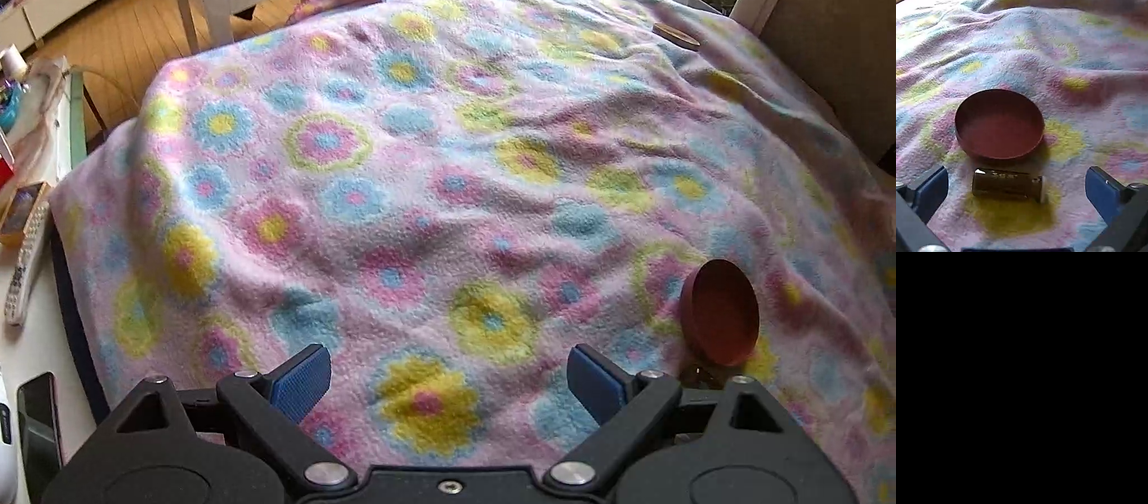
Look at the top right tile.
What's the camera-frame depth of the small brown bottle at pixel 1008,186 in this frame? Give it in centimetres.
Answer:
roughly 19.8 cm
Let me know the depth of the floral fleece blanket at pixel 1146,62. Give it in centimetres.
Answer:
roughly 32.1 cm
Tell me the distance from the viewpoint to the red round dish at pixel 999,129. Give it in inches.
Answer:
roughly 9.4 in
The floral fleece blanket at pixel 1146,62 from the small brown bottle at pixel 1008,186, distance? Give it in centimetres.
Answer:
roughly 22.9 cm
